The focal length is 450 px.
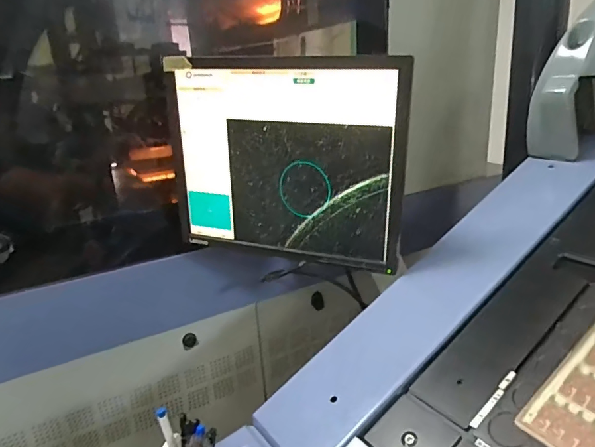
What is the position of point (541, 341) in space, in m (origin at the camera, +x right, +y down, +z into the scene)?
(0.269, 0.129, 0.494)

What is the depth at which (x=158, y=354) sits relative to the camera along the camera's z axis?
3.145ft

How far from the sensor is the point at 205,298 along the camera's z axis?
97.4 centimetres

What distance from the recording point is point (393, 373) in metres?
0.53

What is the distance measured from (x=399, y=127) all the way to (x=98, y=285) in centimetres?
59.6

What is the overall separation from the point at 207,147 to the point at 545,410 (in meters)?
0.58

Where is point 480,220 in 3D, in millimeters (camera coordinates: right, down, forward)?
(281, -5, 689)

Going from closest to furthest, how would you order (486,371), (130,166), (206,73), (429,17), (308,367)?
(486,371) → (308,367) → (206,73) → (429,17) → (130,166)

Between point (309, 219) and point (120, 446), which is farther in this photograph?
point (120, 446)

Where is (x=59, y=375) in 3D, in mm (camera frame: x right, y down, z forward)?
(-446, 285, 842)

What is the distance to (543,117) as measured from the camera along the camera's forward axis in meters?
0.72

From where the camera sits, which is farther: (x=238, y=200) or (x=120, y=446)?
(x=120, y=446)

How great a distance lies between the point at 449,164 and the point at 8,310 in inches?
43.11

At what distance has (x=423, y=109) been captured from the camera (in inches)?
49.04

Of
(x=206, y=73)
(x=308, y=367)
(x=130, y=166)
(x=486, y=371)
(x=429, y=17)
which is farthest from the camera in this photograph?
(x=130, y=166)

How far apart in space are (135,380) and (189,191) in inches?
17.77

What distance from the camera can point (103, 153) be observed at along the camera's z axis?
1722mm

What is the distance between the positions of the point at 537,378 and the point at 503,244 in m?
0.22

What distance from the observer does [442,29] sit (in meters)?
1.15

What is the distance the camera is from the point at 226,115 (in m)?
0.69

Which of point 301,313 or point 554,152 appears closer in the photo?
point 554,152

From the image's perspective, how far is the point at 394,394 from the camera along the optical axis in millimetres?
514

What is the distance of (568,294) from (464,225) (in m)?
0.19
